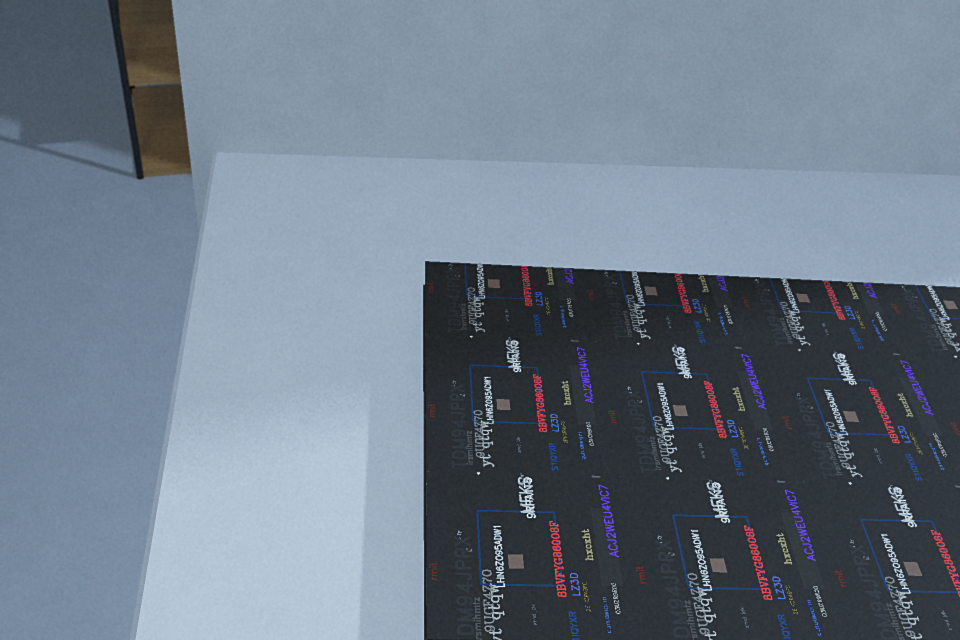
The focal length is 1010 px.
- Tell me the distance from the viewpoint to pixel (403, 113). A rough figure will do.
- It's about 45 centimetres away.
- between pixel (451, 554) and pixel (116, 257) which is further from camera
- Pixel (116, 257) is farther.
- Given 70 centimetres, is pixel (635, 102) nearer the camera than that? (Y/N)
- Y.
